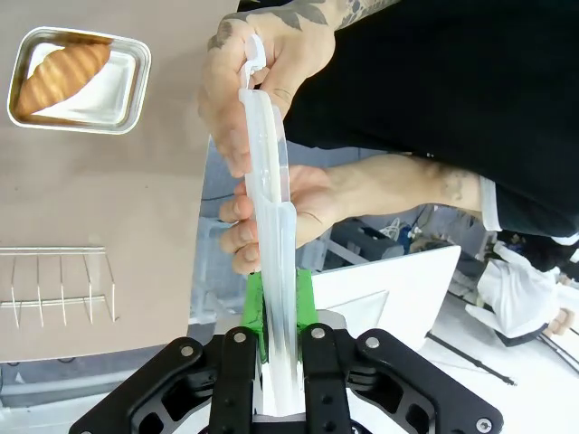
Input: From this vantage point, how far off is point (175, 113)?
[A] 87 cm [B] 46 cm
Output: [B] 46 cm
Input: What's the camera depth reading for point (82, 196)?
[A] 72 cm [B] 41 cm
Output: [B] 41 cm
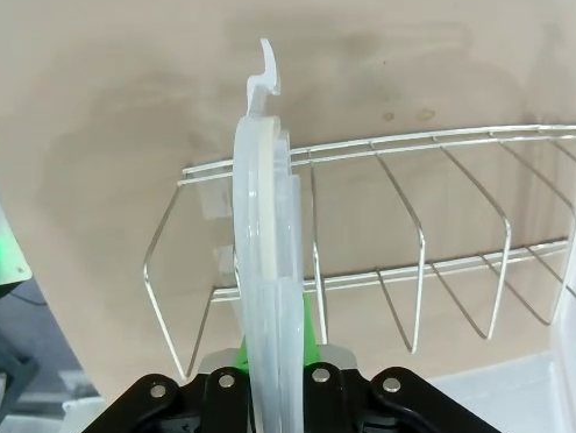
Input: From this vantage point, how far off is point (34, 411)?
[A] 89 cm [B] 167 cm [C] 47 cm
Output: [B] 167 cm
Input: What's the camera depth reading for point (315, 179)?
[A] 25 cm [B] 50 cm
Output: [A] 25 cm
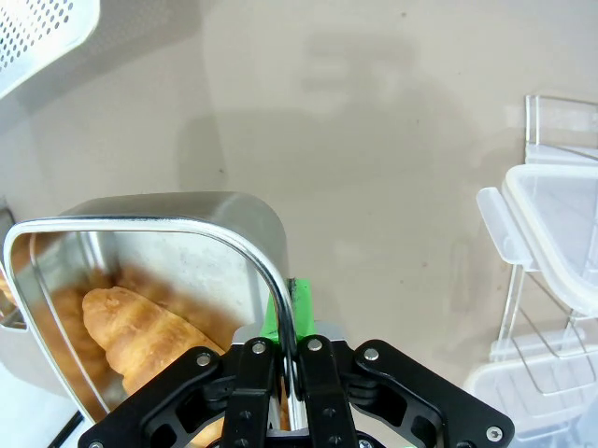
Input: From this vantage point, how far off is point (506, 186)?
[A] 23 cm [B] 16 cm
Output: [A] 23 cm
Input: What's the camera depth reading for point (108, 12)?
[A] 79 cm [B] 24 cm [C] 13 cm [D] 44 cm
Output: [B] 24 cm
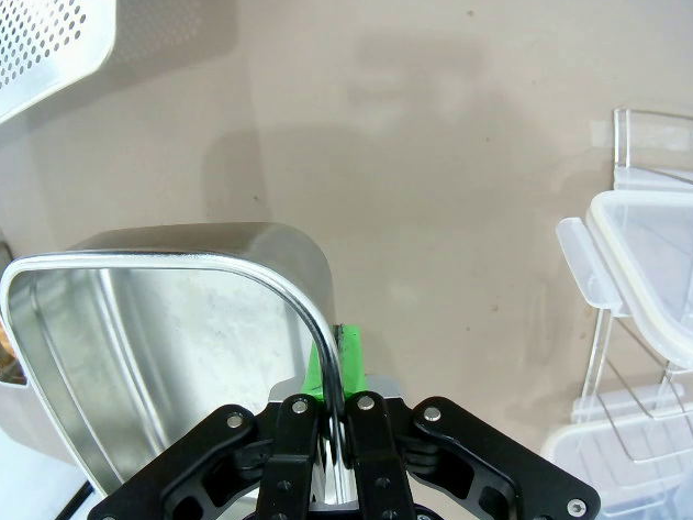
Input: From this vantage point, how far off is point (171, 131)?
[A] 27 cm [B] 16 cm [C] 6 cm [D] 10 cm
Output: [A] 27 cm
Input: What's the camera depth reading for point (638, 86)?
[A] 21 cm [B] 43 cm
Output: [A] 21 cm
